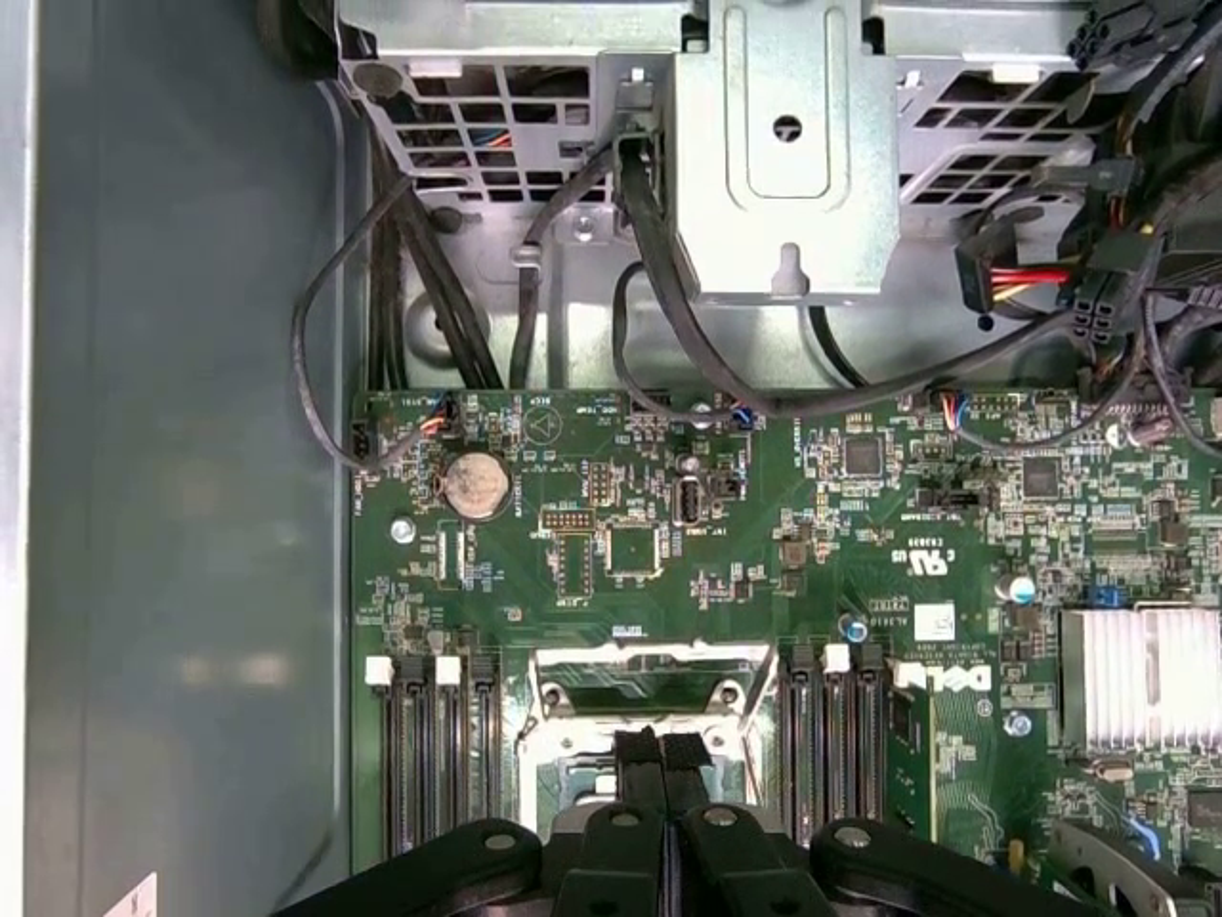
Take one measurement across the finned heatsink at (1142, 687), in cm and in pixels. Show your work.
True span ≈ 4.3 cm
Edge pixels: (1141, 608), (1143, 746)
Span in pixels = √((1143 - 1141)² + (746 - 608)²) = 138 px
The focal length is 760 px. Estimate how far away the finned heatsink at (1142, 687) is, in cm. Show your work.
Depth = focal length · true span / span in pixels = 760 · 4.3 / 138 = 23.7 cm
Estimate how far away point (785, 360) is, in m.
0.256
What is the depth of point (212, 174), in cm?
15.8
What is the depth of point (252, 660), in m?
0.176
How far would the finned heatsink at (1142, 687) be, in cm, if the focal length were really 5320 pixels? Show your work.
Depth = focal length · true span / span in pixels = 5320 · 4.3 / 138 = 165.8 cm
